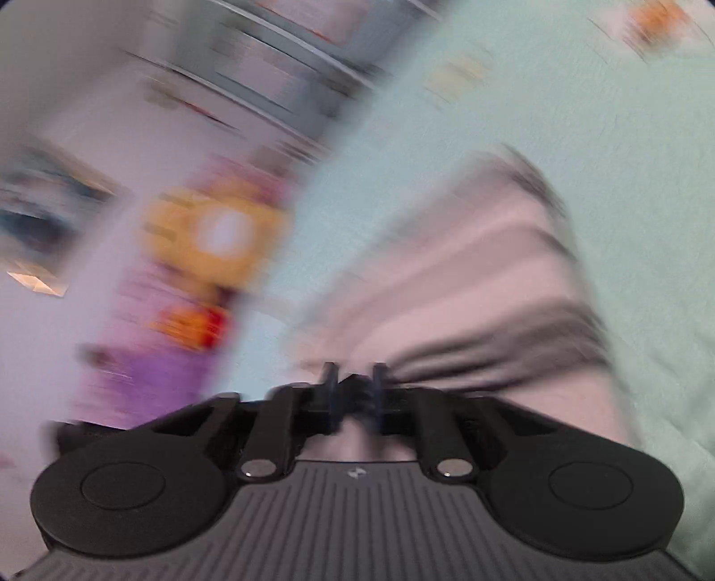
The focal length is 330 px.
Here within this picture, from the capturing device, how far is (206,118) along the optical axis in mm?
1950

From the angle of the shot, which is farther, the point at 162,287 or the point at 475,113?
the point at 162,287

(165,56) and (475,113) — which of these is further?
(165,56)

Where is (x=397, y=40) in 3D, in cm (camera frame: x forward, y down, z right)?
(166.0, -156.9, 23.3)

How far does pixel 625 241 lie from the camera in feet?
0.385

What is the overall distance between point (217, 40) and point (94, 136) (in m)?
1.084

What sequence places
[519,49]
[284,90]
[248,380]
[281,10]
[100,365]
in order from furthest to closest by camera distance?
[284,90], [281,10], [100,365], [248,380], [519,49]

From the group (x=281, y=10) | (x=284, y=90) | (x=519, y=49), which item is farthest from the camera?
(x=284, y=90)

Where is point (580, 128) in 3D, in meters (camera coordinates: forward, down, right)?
(0.166, -0.107, 0.145)

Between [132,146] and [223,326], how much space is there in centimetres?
140.3

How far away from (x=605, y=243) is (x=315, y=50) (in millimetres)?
2323

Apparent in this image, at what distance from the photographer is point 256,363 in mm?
596

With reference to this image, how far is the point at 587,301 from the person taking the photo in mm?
121

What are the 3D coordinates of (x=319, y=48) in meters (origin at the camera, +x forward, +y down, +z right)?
(1.769, -1.601, -0.270)

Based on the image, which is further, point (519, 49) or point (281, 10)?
point (281, 10)

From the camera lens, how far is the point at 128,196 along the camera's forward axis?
1.470 metres

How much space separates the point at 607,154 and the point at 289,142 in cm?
251.2

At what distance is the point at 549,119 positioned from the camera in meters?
0.197

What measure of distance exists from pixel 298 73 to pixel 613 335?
8.009 ft

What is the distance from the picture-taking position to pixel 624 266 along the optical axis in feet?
0.376

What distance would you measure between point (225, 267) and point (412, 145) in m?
1.032

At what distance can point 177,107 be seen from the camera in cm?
183.4

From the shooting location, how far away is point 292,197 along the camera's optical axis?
1.406 metres
